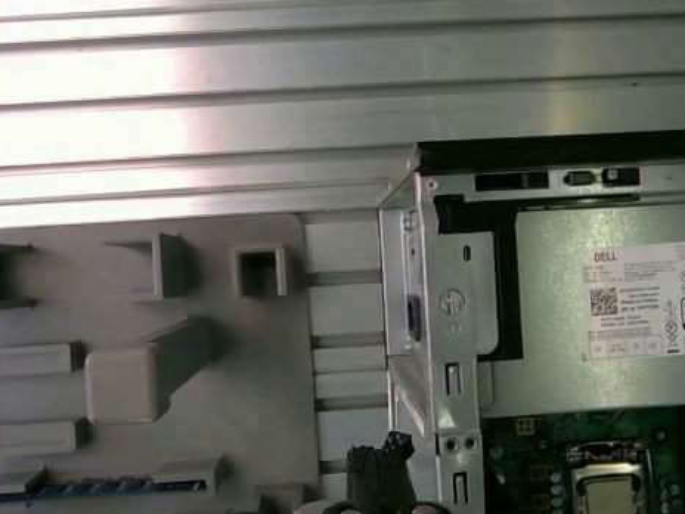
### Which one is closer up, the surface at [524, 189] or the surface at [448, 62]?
the surface at [524, 189]

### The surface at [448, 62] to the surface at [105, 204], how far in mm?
239 millimetres

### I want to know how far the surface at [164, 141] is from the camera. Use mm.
372 millimetres

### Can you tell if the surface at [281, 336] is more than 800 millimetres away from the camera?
no

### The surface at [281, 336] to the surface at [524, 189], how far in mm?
203 millimetres

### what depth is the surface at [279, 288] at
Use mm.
329 millimetres

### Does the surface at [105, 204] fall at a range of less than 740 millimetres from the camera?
yes

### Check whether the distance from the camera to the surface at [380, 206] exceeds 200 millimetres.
yes

